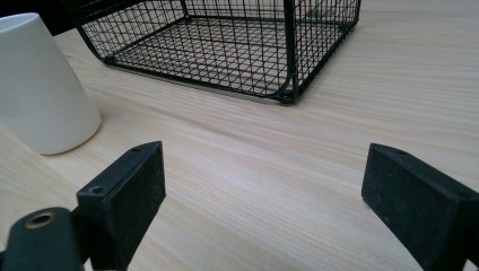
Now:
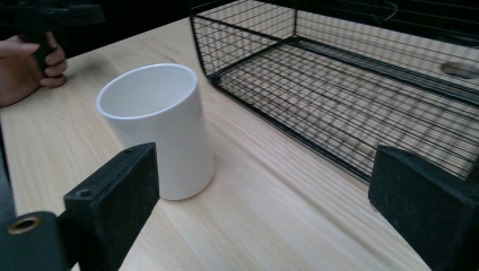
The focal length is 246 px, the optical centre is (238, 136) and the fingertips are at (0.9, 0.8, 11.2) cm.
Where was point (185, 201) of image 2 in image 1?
[71, 151]
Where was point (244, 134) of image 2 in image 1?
[133, 92]
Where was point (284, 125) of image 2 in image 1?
[175, 76]
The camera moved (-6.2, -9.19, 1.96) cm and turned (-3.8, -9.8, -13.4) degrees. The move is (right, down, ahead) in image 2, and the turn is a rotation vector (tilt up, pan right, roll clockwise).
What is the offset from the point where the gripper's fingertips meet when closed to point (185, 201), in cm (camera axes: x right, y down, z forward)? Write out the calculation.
Same point in image 1: (71, 151)
Lens distortion: small
With the camera's turn undone = (71, 151) rotated by (3.8, 9.8, 13.4) degrees = (129, 103)
Disparity in y = 103 − 201 = -98 px
Pixels from centre = 103 − 136 = -33 px
Depth = (focal length × move down − pixels from centre × move ahead) ÷ disparity = (246 × (-9.19) − (-33) × 1.96) ÷ (-98) = (-2260.74 − (-64.68)) ÷ (-98) = -2196.06 ÷ (-98) = 22.4 cm
Right of the camera = (x − centre x) × depth ÷ focal length = (185 − 238) × 22.4 ÷ 246 = -4.8 cm
Down from the camera = (y − centre y) × depth ÷ focal length = (201 − 136) × 22.4 ÷ 246 = 5.9 cm
Offset = (right, down, depth) − fingertips = (-4.8, 5.9, 22.4) − (0.9, 0.8, 11.2) = (-5.7, 5.1, 11.2) cm
Would closing now pinch that exact spot? no
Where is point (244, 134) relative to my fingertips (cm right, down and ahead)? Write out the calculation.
Same point in image 1: (133, 92)
Lens distortion: small
With the camera's turn undone = (133, 92) rotated by (3.8, 9.8, 13.4) degrees = (192, 60)
Disparity in y = 60 − 134 = -74 px
Pixels from centre = 60 − 136 = -76 px
Depth = (focal length × move down − pixels from centre × move ahead) ÷ disparity = (246 × (-9.19) − (-76) × 1.96) ÷ (-74) = (-2260.74 − (-148.96)) ÷ (-74) = -2111.78 ÷ (-74) = 28.5 cm
Right of the camera = (x − centre x) × depth ÷ focal length = (244 − 238) × 28.5 ÷ 246 = 0.7 cm
Down from the camera = (y − centre y) × depth ÷ focal length = (134 − 136) × 28.5 ÷ 246 = -0.2 cm
Offset = (right, down, depth) − fingertips = (0.7, -0.2, 28.5) − (0.9, 0.8, 11.2) = (-0.2, -1.0, 17.3) cm
Would closing now pinch that exact spot? no
